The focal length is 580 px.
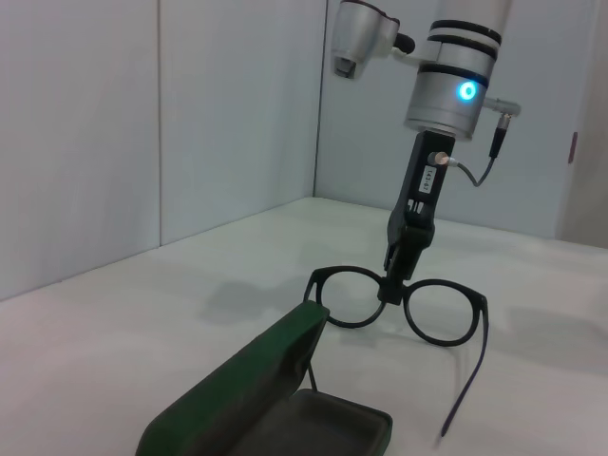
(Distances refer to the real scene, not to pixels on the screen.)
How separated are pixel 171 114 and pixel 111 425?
0.376 metres

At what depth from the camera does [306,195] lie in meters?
0.978

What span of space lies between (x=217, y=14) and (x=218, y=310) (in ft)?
1.163

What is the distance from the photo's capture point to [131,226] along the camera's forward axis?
62.1 centimetres

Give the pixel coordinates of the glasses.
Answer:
(446, 314)

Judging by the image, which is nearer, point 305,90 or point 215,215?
point 215,215

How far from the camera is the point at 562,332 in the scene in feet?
1.727

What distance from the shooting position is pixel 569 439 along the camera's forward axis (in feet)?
1.219

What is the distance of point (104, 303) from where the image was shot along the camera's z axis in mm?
523

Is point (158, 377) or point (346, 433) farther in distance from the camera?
point (158, 377)

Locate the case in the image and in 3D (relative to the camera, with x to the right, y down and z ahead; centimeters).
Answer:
(248,389), at (-2.3, 7.5, 27.3)

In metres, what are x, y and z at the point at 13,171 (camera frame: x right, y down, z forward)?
(-0.236, -0.049, 0.486)

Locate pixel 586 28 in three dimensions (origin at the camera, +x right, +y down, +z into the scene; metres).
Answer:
(0.376, -0.263, 0.760)

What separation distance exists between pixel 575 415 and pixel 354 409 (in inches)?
6.22

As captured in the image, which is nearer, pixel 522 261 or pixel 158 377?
pixel 158 377

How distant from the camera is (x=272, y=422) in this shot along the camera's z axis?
345 millimetres

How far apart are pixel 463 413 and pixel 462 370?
60 millimetres

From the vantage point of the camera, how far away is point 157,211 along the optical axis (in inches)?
25.63

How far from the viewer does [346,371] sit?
43.4 cm
